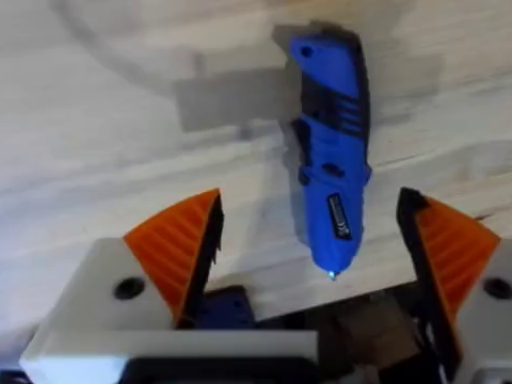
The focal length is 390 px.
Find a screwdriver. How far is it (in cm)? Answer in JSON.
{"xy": [329, 150], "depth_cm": 26.2}
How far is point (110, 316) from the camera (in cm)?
13.7
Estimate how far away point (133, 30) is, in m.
0.23
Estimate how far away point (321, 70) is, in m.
0.23
